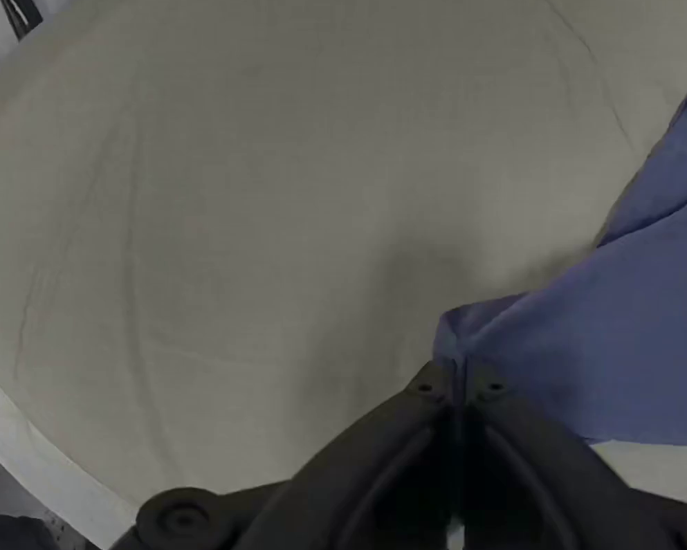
1. Estimate how far point (354, 433) lies from point (292, 429) in the physical scene. Use millimetres. Just the number.
100
2. Given point (290, 389) and point (354, 433), return the one closer to the camera.
point (354, 433)
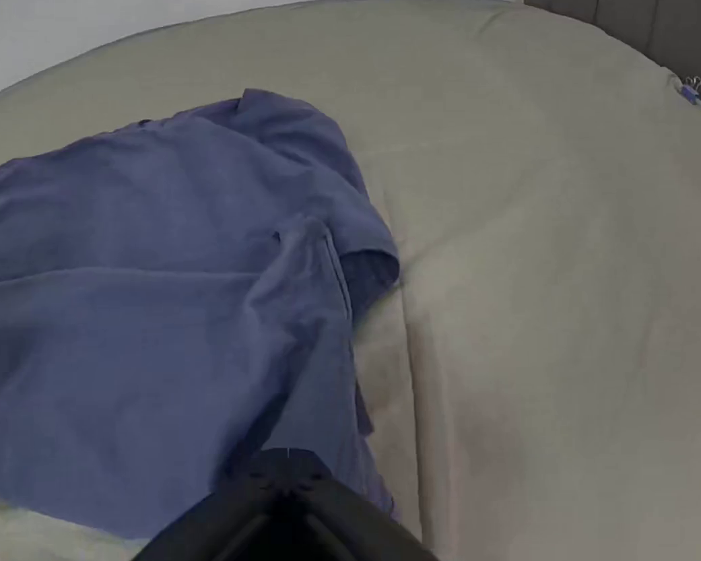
3. Estimate how far point (252, 192) lies from point (473, 139) in the physical scene. Use millimetres. Just the number.
186
4. Given point (471, 105) and point (252, 192), return the one closer to the camera.
point (252, 192)
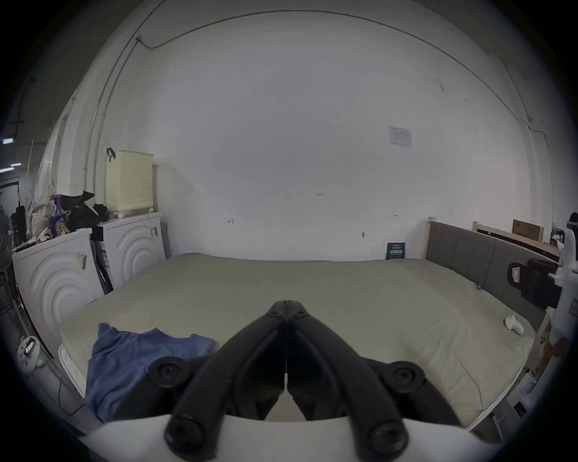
5. Estimate how far point (150, 177) lies from point (153, 272) in the physical scene. Use millimetres. Just the number.
803
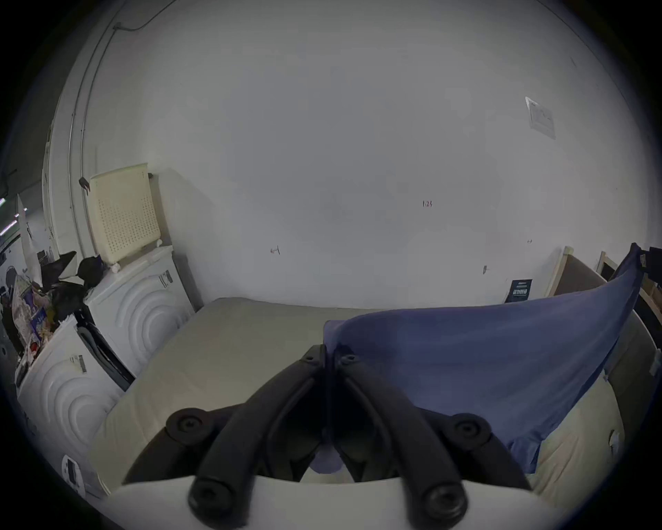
6. Estimate how far point (256, 154) lies from point (172, 302) in the physical scene. Use millimetres. Just the number.
861
